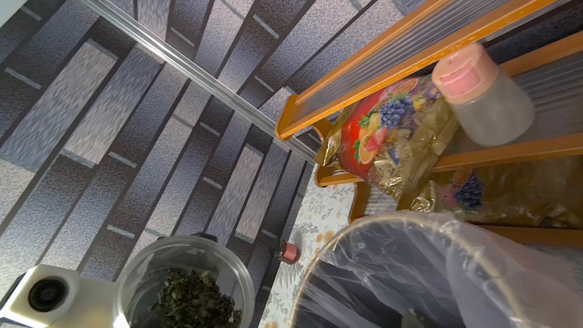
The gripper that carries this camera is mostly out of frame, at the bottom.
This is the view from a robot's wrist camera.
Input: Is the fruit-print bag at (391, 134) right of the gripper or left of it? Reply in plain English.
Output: Looks like right.
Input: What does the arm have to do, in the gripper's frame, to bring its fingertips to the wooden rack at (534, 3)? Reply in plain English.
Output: I'd say 19.1 cm right, 12.0 cm up and 16.1 cm forward.
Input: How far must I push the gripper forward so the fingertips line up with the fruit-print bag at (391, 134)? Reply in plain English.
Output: The fruit-print bag at (391, 134) is 31.0 cm ahead.
